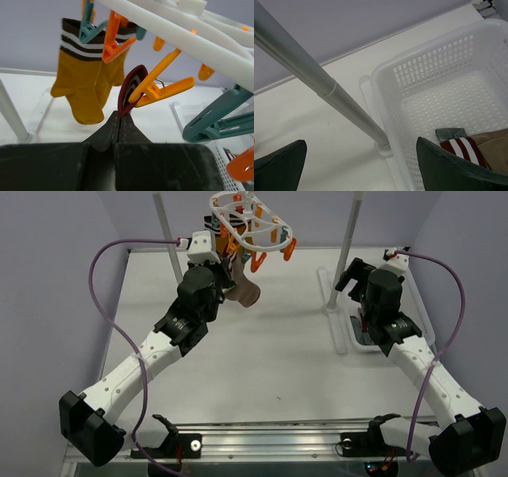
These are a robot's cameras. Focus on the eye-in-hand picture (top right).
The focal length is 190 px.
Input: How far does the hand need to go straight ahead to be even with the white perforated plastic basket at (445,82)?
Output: 0.255 metres
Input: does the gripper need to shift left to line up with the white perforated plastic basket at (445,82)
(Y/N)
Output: N
